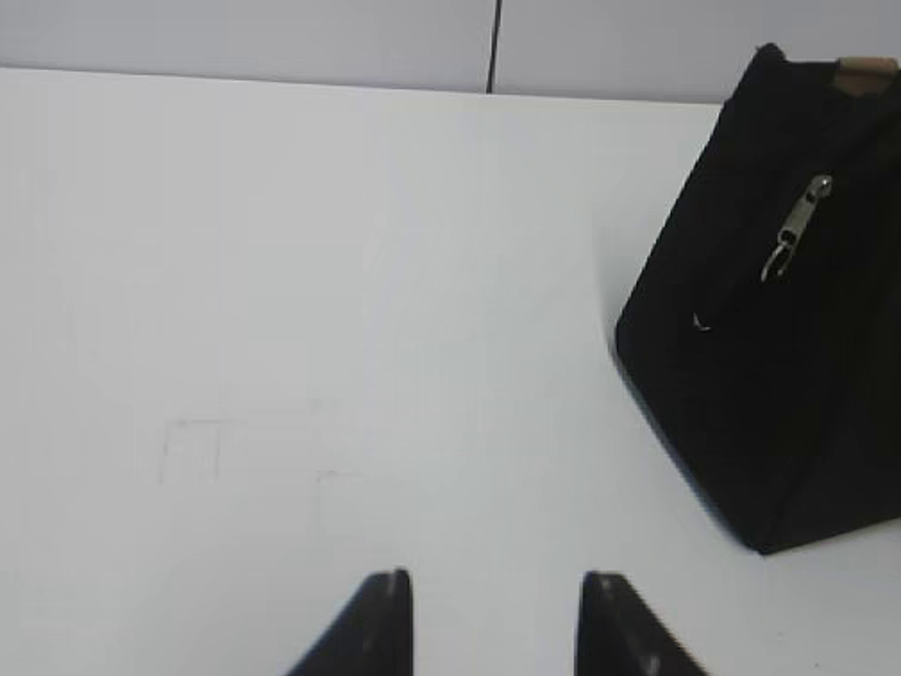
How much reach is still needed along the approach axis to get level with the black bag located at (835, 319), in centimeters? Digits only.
24.0
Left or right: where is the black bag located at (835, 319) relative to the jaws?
right
